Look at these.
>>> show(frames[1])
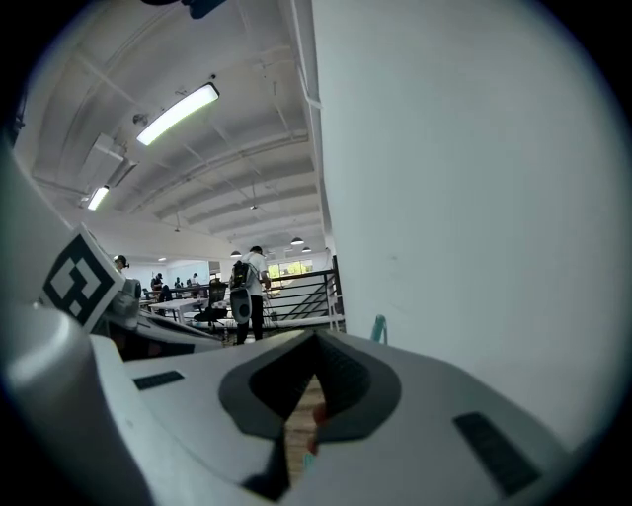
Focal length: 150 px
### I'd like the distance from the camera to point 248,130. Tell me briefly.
6.3 feet or so.

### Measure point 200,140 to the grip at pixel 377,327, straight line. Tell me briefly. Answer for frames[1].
Roughly 11.0 feet in a straight line.

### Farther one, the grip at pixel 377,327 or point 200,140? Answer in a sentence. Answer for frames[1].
That would be point 200,140.

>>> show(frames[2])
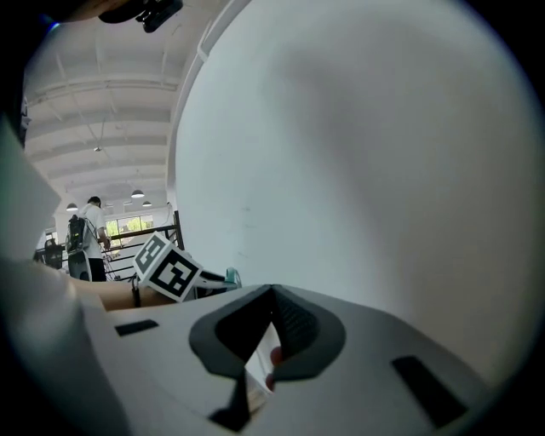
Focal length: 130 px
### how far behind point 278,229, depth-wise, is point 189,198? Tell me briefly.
Something like 1.4 feet.

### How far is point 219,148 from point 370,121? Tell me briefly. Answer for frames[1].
Around 10.2 feet, point to point.

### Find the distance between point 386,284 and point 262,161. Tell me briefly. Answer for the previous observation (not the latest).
Just about 12.1 feet.

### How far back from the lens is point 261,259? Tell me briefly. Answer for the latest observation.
Roughly 0.7 feet.

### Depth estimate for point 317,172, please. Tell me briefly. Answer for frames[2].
0.4 feet, roughly.

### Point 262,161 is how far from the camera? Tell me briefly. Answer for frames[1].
Estimated at 9.6 feet.

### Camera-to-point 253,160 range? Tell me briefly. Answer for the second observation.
Approximately 0.7 feet.

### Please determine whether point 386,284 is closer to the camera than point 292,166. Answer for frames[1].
yes

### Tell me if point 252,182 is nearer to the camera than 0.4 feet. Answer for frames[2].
no

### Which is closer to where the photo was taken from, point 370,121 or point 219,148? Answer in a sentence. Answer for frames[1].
Point 370,121 is the nearer one.

